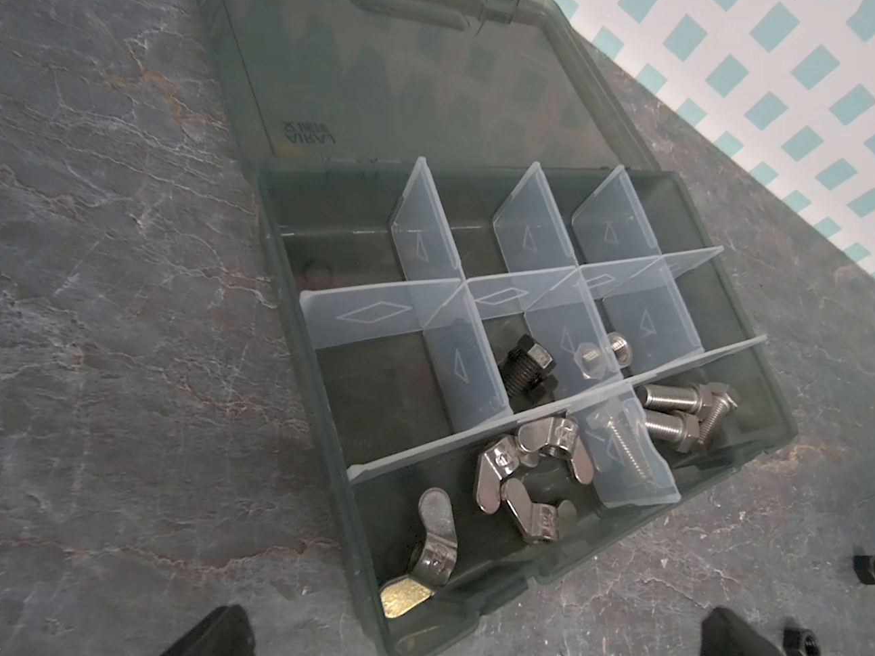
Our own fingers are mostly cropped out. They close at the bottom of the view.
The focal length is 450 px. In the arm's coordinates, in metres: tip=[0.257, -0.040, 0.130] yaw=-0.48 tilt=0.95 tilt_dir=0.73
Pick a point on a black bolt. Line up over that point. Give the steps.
Black bolt: pixel (869, 569)
Where the gripper would land: (367, 616)
Gap right in the picture ≈ 0.406 m
Gap up in the picture ≈ 0.015 m
Picture right, in the arm's axes = (cos(yaw), sin(yaw)) = (cos(-0.48), sin(-0.48)) = (0.887, -0.462)
Picture up, in the arm's axes = (-sin(yaw), cos(yaw)) = (0.462, 0.887)
Move = gap right × picture right + gap up × picture up = 0.406 × (0.887, -0.462) + 0.015 × (0.462, 0.887) = (0.367, -0.174) m
Goal = tip + move = (0.257, -0.040) + (0.367, -0.174) = (0.624, -0.214) m
Length of the move = √(0.367² + (-0.174)²) = 0.406 m
Lined up before the move (within 0.02 m)? 0.406 ≥ 0.02, so no
